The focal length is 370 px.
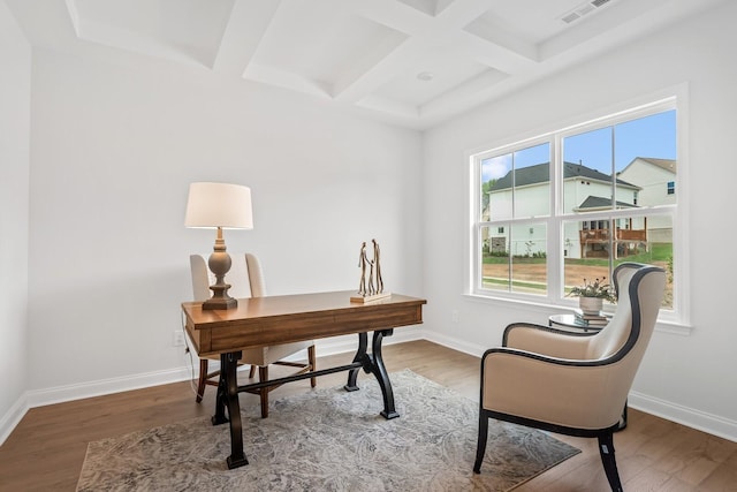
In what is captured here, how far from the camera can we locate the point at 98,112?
2.78 meters

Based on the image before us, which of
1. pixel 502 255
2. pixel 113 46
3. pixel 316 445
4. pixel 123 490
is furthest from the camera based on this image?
pixel 502 255

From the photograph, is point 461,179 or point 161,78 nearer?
point 161,78

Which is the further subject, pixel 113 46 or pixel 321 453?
pixel 113 46

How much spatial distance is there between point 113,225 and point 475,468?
9.74 ft

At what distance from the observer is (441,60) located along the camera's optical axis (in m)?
3.06

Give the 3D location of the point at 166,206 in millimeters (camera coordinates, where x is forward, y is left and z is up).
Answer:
(3018, 1661, 322)

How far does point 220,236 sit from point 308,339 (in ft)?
2.54

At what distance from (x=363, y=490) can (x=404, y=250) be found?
2.94m

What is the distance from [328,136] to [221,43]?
1438mm

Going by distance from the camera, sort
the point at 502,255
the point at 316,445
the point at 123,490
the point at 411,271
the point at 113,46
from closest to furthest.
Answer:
the point at 123,490 → the point at 316,445 → the point at 113,46 → the point at 502,255 → the point at 411,271

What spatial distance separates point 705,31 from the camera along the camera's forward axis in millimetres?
2248

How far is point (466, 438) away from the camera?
83.9 inches

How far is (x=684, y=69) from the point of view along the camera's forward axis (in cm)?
234

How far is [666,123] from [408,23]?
188cm

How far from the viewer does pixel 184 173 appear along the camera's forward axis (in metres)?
3.09

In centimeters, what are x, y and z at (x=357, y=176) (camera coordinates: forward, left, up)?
(404, 12, 76)

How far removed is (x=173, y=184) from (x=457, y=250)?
285cm

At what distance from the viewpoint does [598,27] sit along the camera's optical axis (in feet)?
8.04

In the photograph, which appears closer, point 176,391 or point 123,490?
point 123,490

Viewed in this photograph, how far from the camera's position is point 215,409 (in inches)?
95.0

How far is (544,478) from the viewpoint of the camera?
1.77 meters

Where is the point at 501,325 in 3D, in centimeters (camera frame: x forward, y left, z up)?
(354, -128, -77)
